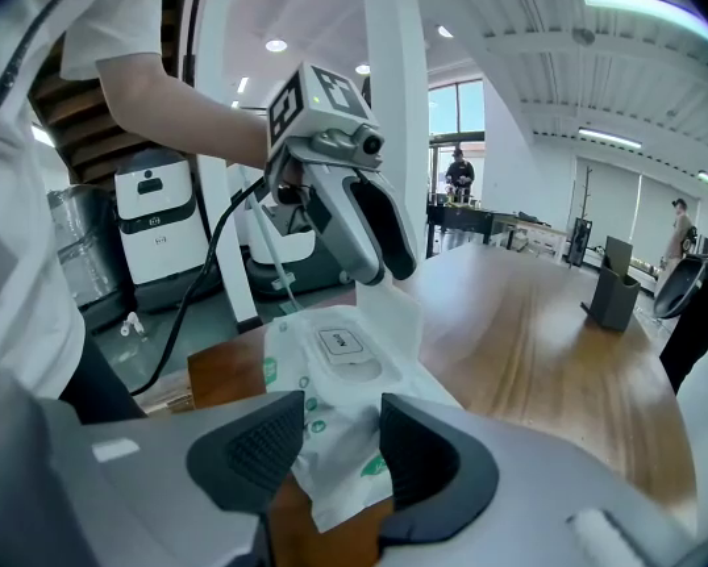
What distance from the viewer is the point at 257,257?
1179 mm

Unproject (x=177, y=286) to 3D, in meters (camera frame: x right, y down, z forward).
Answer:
(-1.215, 0.001, 1.080)

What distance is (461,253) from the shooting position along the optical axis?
612 millimetres

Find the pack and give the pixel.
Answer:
[315, 386]

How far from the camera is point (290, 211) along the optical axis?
18.5cm

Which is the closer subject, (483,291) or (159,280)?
(483,291)

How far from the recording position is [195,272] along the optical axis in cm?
116.8

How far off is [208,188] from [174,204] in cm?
74.6

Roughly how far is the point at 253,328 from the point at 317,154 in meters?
0.970

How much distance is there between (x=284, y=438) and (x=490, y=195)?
18.911 feet

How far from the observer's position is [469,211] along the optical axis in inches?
47.26

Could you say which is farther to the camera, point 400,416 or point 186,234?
point 186,234

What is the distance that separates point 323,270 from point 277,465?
124.9cm

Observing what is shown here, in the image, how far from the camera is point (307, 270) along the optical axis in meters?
1.230

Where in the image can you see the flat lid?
(391, 321)

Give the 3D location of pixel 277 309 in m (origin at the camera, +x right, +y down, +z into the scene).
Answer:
(-0.467, 0.157, 1.143)

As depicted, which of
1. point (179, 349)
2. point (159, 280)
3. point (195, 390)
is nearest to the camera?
point (195, 390)

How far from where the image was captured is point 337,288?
1398 mm

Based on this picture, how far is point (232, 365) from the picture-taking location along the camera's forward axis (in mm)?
186
